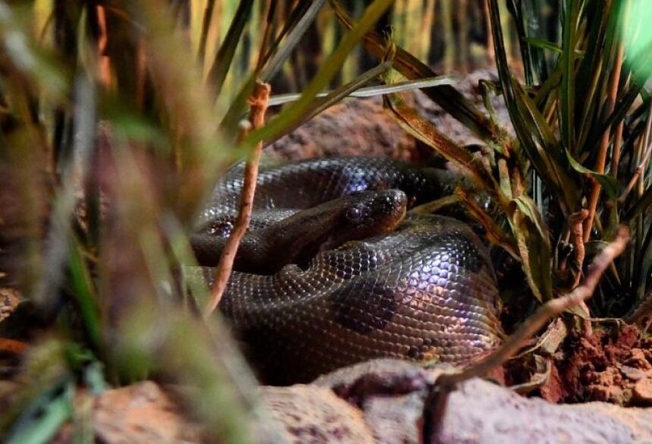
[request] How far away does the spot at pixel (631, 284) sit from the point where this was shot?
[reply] The spot at pixel (631, 284) sits about 141.1 centimetres away.
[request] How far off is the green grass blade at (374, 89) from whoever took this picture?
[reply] It's roughly 124.1 centimetres from the lens.
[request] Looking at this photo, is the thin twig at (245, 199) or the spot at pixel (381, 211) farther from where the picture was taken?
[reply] The spot at pixel (381, 211) is farther.
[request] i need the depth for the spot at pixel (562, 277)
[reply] Depth: 138.7 centimetres.
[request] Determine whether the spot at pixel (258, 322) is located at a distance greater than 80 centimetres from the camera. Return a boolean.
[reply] True
